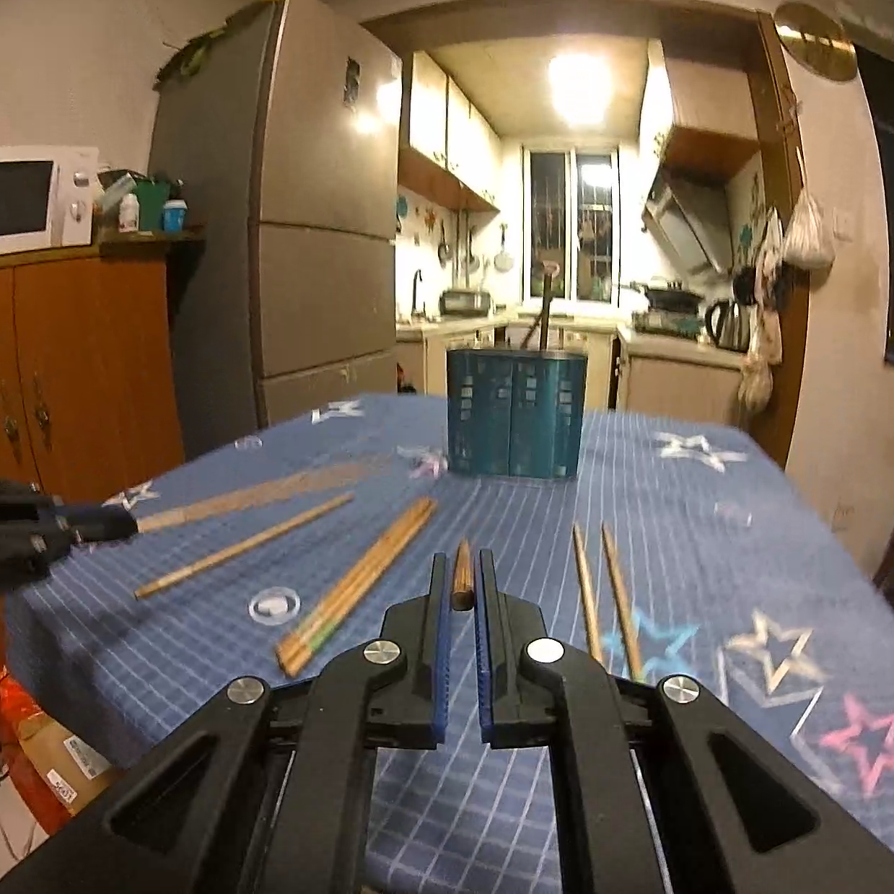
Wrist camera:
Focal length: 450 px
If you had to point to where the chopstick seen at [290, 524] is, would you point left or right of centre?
left
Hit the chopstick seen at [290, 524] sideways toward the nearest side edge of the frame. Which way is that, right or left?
left
